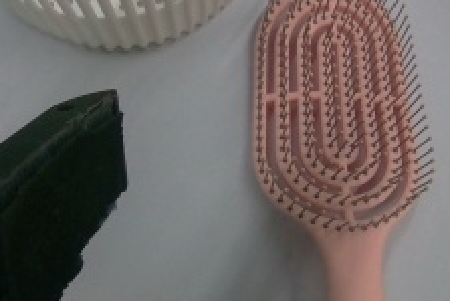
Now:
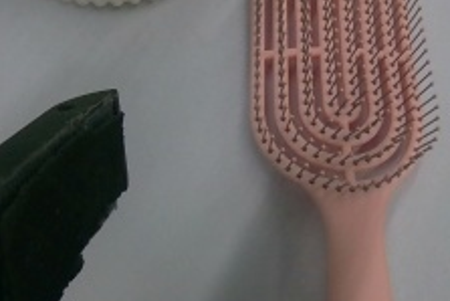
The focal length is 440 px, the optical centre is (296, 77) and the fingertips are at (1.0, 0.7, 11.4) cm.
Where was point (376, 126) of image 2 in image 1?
[374, 167]
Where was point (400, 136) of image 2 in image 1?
[397, 177]
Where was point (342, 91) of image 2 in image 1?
[341, 134]
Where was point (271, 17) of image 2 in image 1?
[273, 62]
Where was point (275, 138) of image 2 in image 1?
[277, 178]
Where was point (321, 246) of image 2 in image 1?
[320, 285]
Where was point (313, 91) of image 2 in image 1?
[314, 134]
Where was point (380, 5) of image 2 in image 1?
[376, 52]
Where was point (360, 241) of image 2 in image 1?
[359, 280]
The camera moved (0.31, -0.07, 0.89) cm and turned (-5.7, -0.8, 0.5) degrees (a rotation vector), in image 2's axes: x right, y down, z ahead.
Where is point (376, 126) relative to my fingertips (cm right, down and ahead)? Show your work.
Match in image 1: (374, 167)
Lens distortion: small
With the camera's turn undone = (374, 167) rotated by (5.7, 0.8, -0.5) degrees = (380, 122)
Disparity in x = 380 - 376 = 4 px, too small to triangulate
Estimated depth ≈ 17.4 cm
Right of the camera = (x - centre x) * depth / focal length = (376 - 296) * 17.4 / 440 = 3.2 cm
Down from the camera = (y - centre y) * depth / focal length = (126 - 77) * 17.4 / 440 = 1.9 cm
Offset = (right, down, depth) - fingertips = (3.2, 1.9, 17.4) - (1.0, 0.7, 11.4) = (2.2, 1.2, 6.0) cm
If I closed now, would that point be between the fingertips? no
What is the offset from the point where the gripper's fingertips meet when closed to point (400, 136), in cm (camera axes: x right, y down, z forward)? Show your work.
Match in image 1: (397, 177)
Lens distortion: small
With the camera's turn undone = (397, 177) rotated by (5.7, 0.8, -0.5) degrees = (402, 131)
Disparity in y = 131 - 136 = -5 px, too small to triangulate
Estimated depth ≈ 17.3 cm
Right of the camera = (x - centre x) * depth / focal length = (400 - 296) * 17.3 / 440 = 4.1 cm
Down from the camera = (y - centre y) * depth / focal length = (136 - 77) * 17.3 / 440 = 2.3 cm
Offset = (right, down, depth) - fingertips = (4.1, 2.3, 17.3) - (1.0, 0.7, 11.4) = (3.1, 1.6, 5.9) cm
If I closed now, would that point be between the fingertips? no
